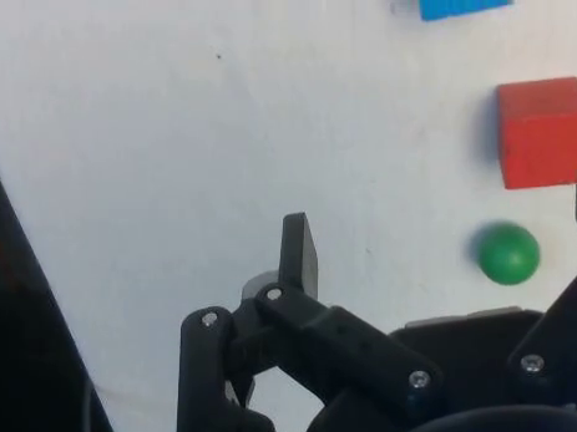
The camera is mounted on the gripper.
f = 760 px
Would the smooth green ball have to move rightward in the picture to reach its centre?

no

If the smooth green ball were pushed sideways toward the image's middle, would it go right or left?

left

